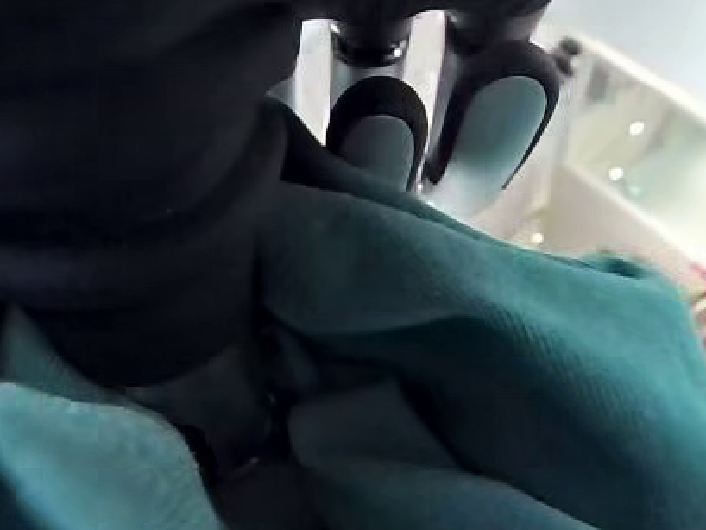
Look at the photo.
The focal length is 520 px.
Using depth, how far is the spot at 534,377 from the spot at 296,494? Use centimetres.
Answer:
approx. 3.2 centimetres
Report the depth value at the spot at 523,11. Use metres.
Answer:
approx. 0.090 metres
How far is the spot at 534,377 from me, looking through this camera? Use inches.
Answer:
approx. 2.5 inches
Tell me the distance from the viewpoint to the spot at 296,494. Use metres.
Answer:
approx. 0.066 metres
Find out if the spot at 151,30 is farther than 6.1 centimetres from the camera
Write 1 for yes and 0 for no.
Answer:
0
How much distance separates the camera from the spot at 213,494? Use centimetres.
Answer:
approx. 6.4 centimetres
